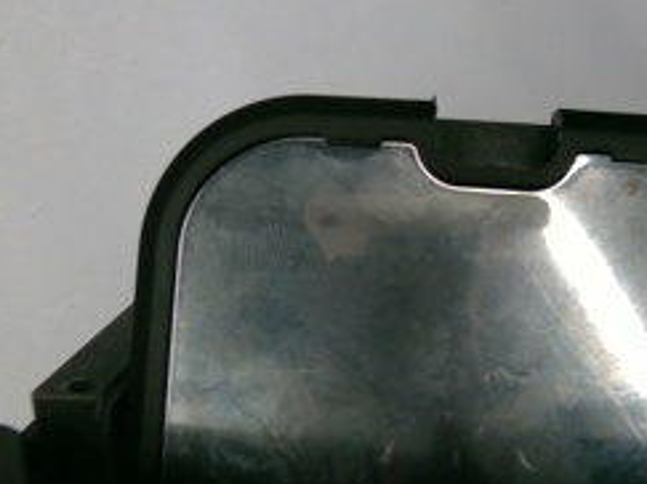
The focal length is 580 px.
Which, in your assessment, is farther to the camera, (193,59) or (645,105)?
(193,59)

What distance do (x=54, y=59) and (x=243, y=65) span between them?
6.0 centimetres

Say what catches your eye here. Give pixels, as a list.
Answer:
- black-rimmed box [485,347]

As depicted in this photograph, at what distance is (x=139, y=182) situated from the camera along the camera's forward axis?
0.18 metres

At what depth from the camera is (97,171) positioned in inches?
7.29

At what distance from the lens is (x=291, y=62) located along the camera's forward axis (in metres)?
0.18

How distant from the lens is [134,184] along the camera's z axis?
183 millimetres

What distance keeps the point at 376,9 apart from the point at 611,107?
78 millimetres

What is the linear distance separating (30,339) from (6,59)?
3.49 inches

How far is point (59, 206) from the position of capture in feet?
0.61

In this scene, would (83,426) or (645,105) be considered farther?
(645,105)

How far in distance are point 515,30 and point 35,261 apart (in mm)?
161

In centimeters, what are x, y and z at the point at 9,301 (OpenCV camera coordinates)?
(-9.3, 1.8, 18.1)

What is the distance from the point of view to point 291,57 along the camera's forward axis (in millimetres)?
183

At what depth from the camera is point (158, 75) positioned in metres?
0.19

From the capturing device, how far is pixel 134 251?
0.589ft

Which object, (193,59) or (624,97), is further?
(193,59)

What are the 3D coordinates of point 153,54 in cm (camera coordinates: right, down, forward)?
(-5.2, -5.8, 18.9)
